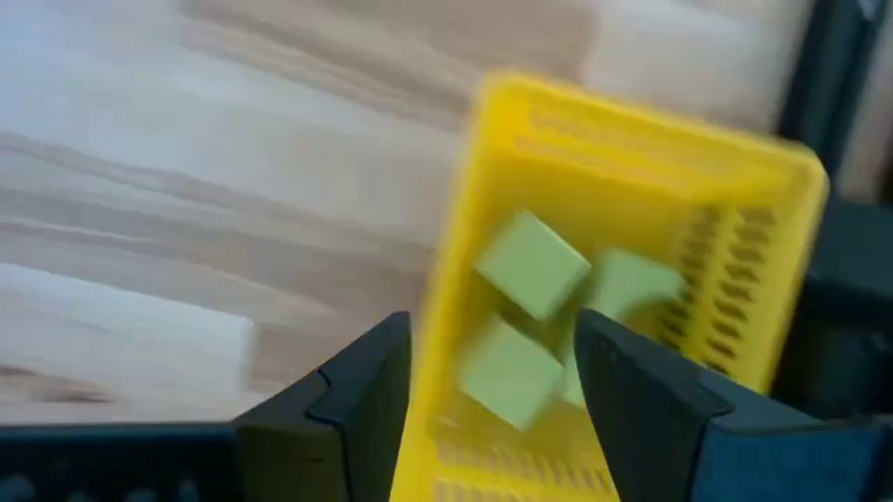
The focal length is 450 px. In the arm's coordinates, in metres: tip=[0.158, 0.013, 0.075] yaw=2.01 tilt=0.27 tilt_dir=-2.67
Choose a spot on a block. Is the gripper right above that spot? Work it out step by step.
Block: at (532, 264)
Where the gripper would land: (483, 277)
Gap right in the image ≈ 0.016 m
Gap up in the image ≈ 0.009 m
Image right, in the arm's axes = (cos(yaw), sin(yaw)) = (cos(2.01), sin(2.01)) = (-0.425, 0.905)
Image up, in the arm's axes = (-sin(yaw), cos(yaw)) = (-0.905, -0.425)
Move = gap right × image right + gap up × image up = 0.016 × (-0.425, 0.905) + 0.009 × (-0.905, -0.425) = (-0.015, 0.011) m
Goal = tip + move = (0.158, 0.013) + (-0.015, 0.011) = (0.143, 0.024) m
Length of the move = √((-0.015)² + 0.011²) = 0.019 m
Lined up (within 0.02 m)? 0.019 < 0.02, so yes
